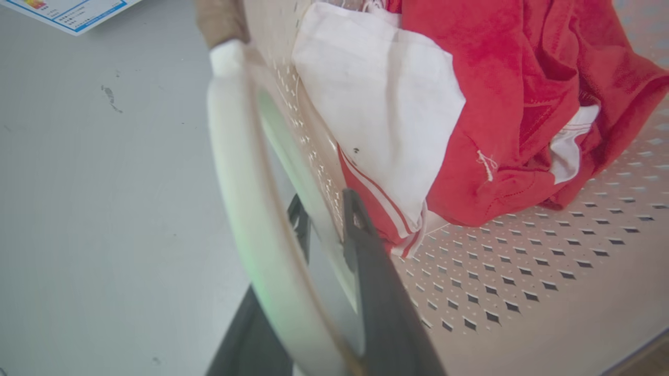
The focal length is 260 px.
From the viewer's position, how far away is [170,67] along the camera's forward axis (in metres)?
0.307

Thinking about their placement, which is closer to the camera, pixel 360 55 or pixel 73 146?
pixel 360 55

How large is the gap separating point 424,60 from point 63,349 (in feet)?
1.917

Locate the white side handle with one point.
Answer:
(235, 172)

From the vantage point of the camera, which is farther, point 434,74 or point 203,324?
point 203,324

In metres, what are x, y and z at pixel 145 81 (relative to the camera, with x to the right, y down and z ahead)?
(-0.232, -0.122, 0.306)

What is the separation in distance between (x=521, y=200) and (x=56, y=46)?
52.2 cm

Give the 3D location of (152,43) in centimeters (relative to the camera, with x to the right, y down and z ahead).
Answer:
(-22.0, -16.7, 30.0)

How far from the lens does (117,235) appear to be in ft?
1.078

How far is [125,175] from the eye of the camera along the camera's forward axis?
1.050 feet

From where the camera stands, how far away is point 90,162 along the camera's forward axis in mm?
312

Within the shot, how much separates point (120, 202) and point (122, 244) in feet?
0.189

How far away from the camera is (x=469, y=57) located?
6.70 inches

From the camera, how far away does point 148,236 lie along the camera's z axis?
332 mm

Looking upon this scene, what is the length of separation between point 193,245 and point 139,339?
0.132 metres

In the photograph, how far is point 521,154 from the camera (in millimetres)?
192

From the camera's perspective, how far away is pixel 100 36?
291 millimetres
